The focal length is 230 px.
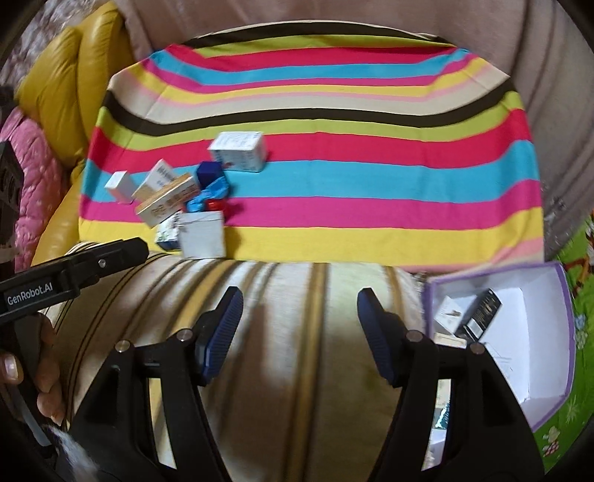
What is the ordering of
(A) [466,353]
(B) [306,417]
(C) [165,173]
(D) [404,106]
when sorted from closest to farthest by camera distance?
(A) [466,353] < (B) [306,417] < (C) [165,173] < (D) [404,106]

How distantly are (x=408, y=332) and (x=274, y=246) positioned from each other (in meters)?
0.18

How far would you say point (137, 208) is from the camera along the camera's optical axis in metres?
0.21

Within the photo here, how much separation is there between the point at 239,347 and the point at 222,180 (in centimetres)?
16.5

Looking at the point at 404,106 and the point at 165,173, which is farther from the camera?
the point at 404,106

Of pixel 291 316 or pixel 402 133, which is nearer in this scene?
pixel 291 316

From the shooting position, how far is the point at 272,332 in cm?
12.7

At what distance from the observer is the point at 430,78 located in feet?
1.27

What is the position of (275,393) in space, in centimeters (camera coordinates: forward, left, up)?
(9.7, 1.3, -8.5)

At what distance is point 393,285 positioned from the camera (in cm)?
17.5

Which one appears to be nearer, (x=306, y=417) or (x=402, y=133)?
(x=306, y=417)

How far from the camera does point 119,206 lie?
0.29m

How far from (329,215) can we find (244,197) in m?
0.10

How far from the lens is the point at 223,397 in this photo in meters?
0.09

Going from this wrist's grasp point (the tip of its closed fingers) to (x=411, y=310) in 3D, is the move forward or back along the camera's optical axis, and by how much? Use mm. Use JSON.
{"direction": "forward", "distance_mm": 32}

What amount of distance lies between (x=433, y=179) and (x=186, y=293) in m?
0.32

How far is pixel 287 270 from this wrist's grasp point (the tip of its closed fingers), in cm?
5.3

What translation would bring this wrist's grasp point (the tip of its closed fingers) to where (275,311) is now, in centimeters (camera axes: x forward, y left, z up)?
(1.1, 1.7, -1.5)

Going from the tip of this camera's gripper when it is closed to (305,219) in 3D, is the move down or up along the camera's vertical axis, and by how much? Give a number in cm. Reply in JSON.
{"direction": "up", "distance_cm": 5.0}

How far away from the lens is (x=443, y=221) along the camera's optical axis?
236mm

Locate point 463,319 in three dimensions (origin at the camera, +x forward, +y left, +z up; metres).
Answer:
(0.231, -0.217, -0.118)

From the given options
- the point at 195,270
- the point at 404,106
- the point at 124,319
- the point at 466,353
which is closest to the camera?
the point at 466,353

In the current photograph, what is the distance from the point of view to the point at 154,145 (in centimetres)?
36.1

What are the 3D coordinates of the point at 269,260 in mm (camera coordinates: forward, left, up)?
(227, 31, -29)

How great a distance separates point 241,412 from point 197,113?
50.6 centimetres

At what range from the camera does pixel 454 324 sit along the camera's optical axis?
0.747 ft

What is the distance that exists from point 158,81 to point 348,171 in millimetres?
520
